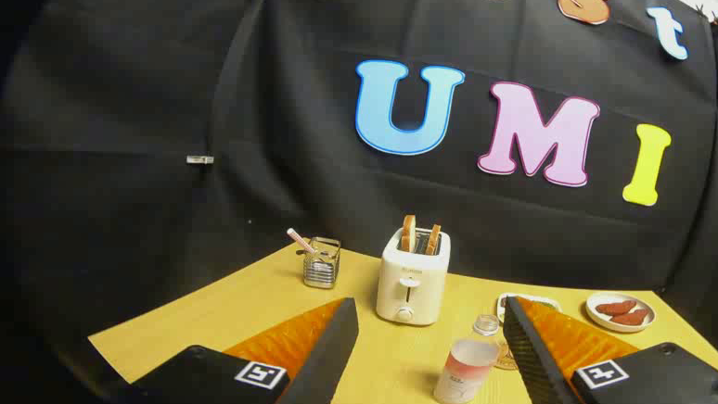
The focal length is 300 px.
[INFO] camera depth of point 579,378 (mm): 54
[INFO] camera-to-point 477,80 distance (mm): 744
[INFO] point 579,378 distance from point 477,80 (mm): 868
